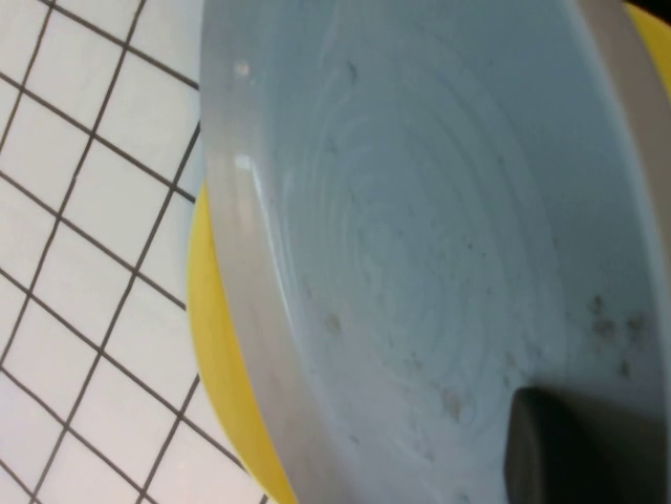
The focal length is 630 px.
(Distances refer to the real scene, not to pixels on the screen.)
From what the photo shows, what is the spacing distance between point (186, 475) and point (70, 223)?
0.144m

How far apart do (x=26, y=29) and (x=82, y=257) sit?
129mm

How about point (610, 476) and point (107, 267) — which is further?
point (107, 267)

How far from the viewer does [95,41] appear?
329mm

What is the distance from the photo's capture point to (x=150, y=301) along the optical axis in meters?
0.318

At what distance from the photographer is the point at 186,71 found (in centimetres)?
30.4

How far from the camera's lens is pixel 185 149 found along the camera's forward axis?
30.6 centimetres

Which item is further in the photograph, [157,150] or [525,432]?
[157,150]

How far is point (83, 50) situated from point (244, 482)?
0.232 meters

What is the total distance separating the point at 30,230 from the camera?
348 millimetres

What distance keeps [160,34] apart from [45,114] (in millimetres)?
84

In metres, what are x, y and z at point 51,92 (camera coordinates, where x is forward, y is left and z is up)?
(0.342, 0.147, 0.089)

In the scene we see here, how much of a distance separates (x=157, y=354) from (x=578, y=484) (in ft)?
0.864

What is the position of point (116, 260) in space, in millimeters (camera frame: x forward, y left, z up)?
(327, 108, -1)

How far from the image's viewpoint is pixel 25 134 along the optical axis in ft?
1.147

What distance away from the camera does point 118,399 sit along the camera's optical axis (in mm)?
326

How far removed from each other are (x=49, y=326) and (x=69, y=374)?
29mm

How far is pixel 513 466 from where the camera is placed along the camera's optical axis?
111 millimetres

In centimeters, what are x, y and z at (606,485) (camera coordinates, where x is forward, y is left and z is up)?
(8.2, -3.6, -2.9)

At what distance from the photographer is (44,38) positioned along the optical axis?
0.342 m
